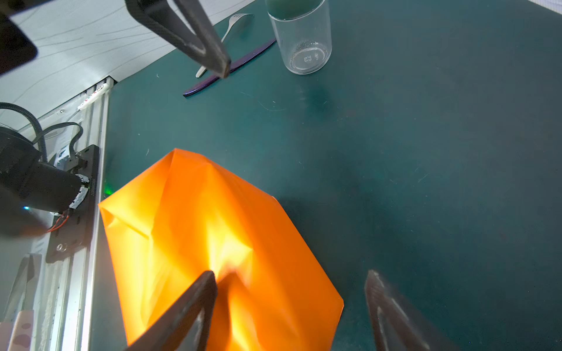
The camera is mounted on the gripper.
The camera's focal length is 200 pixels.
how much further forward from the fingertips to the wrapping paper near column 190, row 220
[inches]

about 0.9 inches

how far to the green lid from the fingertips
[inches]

about 11.4 inches

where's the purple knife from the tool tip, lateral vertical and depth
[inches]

2.5 inches to the left, then 4.3 inches up, then 15.6 inches forward

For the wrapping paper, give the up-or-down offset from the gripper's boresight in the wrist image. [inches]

0.7 inches up

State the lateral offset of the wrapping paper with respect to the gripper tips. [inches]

2.1 inches to the left

